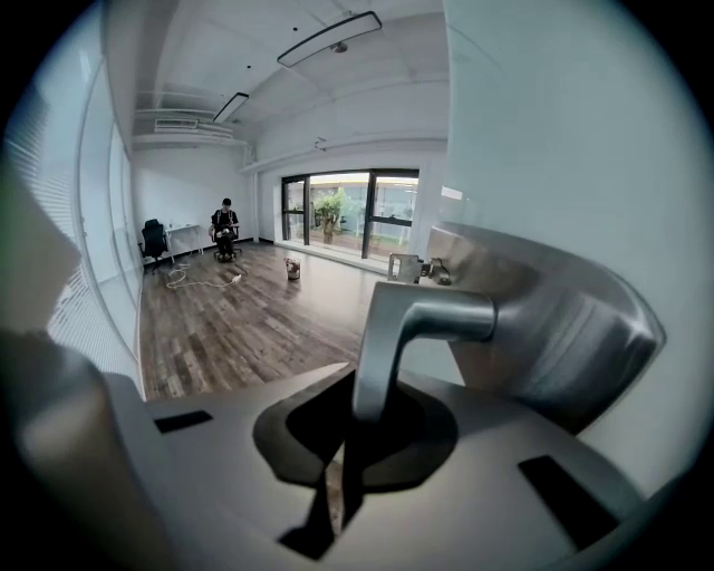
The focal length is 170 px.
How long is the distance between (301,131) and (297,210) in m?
1.877

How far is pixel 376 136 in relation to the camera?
183.8cm

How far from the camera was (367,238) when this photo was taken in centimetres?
329.0

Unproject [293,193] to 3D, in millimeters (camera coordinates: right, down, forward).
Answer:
(-1648, -2304, 3897)

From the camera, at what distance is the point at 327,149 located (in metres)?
2.404

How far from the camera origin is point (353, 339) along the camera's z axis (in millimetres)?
1468

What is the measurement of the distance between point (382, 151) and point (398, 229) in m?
1.374

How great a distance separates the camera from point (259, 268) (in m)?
2.822

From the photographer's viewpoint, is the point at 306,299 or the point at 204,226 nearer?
the point at 306,299

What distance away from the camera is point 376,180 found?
2758 mm

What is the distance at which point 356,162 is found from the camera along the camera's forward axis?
267.2 centimetres

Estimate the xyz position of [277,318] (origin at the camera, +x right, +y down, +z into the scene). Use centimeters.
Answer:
(-83.3, 37.0, 162.2)

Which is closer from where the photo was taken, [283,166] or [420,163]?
[420,163]

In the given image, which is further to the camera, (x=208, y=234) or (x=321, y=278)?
(x=208, y=234)

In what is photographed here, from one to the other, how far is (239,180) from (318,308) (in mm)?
4800

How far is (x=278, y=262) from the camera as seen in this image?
3144 millimetres

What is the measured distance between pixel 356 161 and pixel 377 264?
198.3cm
